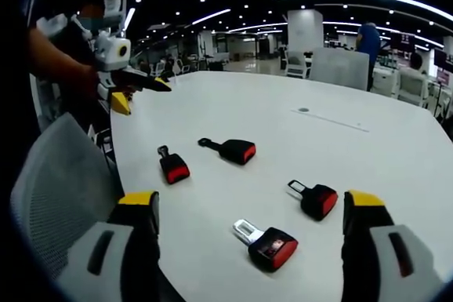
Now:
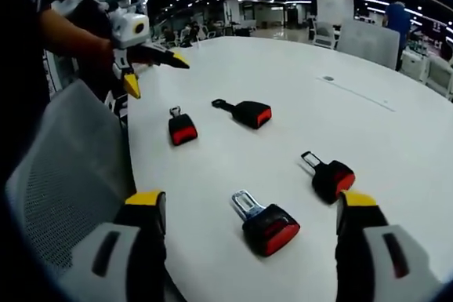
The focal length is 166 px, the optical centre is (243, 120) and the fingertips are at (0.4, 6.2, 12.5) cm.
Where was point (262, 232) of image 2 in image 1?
[266, 252]
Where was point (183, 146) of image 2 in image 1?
[178, 184]
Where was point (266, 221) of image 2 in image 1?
[267, 242]
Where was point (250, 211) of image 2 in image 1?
[251, 236]
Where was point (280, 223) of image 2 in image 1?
[280, 241]
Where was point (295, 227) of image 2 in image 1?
[294, 244]
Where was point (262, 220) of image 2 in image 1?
[264, 241]
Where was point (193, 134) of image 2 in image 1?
[185, 173]
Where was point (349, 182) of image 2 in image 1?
[333, 201]
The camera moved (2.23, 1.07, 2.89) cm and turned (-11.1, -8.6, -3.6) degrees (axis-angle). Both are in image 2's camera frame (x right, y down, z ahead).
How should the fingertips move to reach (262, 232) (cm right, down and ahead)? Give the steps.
In image 1: (266, 252)
Lens distortion: too large to triangulate
Estimated depth ≈ 13.3 cm
Right of the camera ≈ 1.8 cm
Down from the camera ≈ 10.8 cm
From the fingertips = (right, down, depth) - fingertips = (1.8, 10.8, 13.3) - (0.4, 6.2, 12.5) = (1.4, 4.6, 0.8) cm
Would the fingertips close on that exact spot? no
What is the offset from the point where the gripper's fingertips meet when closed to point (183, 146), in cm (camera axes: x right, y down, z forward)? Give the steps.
In image 1: (178, 184)
Lens distortion: too large to triangulate
Estimated depth ≈ 28.6 cm
Right of the camera ≈ -11.0 cm
Down from the camera ≈ 4.6 cm
From the fingertips = (right, down, depth) - fingertips = (-11.0, 4.6, 28.6) - (0.4, 6.2, 12.5) = (-11.4, -1.6, 16.1) cm
Would the fingertips close on that exact spot? no
